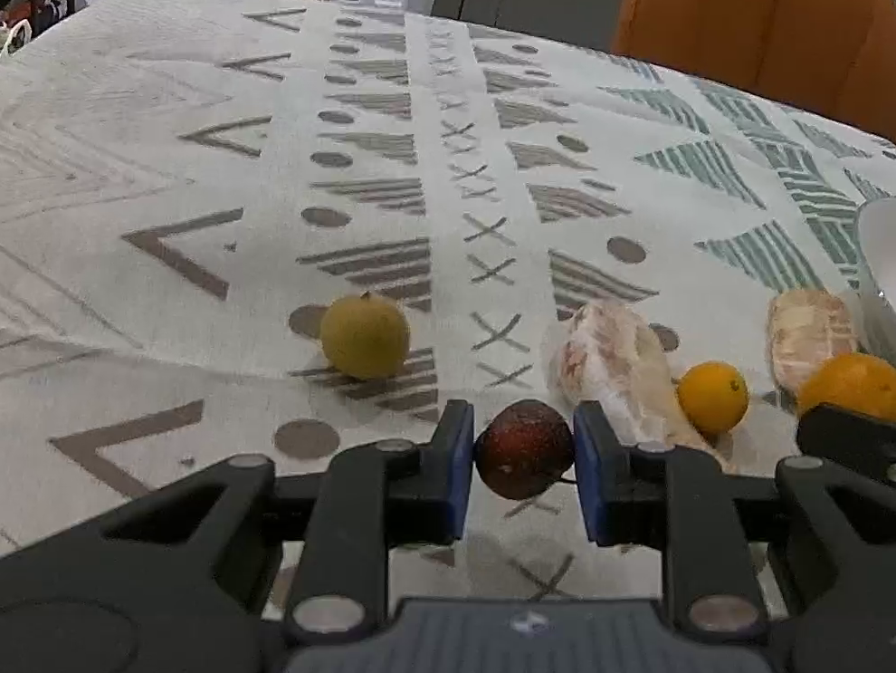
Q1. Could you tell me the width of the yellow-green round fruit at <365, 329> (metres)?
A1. 0.027 metres

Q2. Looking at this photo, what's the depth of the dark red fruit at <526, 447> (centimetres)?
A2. 12.9 centimetres

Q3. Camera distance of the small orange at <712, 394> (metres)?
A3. 0.214 metres

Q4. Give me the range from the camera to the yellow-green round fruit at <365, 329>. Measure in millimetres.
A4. 193 millimetres

